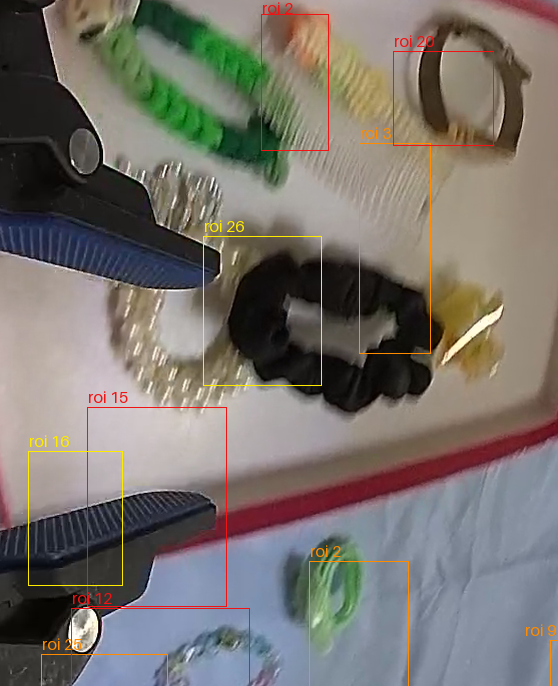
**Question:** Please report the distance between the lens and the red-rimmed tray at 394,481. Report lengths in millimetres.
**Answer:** 257 millimetres

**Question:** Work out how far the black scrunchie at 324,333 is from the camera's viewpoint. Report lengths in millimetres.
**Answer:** 222 millimetres

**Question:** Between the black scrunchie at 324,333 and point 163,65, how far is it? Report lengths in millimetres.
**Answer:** 109 millimetres

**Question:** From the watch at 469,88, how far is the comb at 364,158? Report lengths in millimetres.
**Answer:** 63 millimetres

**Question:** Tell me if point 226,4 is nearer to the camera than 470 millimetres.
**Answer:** yes

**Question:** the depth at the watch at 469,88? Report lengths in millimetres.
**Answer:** 244 millimetres

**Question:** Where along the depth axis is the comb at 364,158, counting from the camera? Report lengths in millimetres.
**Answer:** 232 millimetres

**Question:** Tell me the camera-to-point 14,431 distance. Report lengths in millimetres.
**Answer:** 197 millimetres

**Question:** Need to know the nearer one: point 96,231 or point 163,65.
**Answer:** point 96,231

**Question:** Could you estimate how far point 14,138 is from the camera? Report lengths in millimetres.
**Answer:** 69 millimetres

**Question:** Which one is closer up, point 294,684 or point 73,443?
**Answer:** point 73,443

